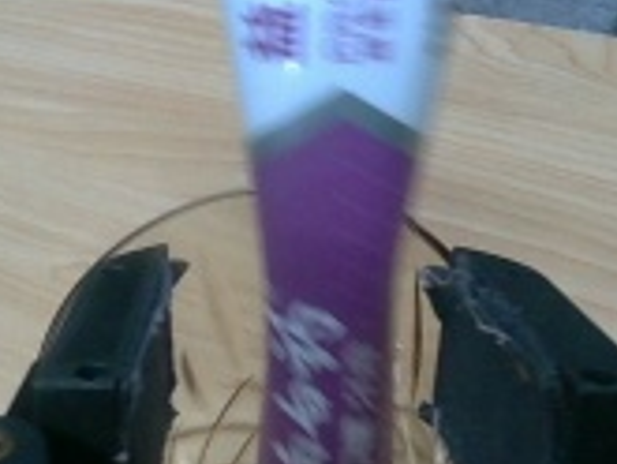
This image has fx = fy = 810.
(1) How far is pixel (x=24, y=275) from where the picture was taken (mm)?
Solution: 291 mm
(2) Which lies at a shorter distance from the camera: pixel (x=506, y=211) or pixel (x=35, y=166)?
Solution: pixel (x=506, y=211)
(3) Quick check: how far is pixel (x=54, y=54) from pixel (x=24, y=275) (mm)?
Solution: 146 mm
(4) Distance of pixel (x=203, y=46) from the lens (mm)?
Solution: 379 mm
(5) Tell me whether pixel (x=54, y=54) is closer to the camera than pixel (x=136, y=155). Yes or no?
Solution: no
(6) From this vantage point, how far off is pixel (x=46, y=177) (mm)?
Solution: 328 mm
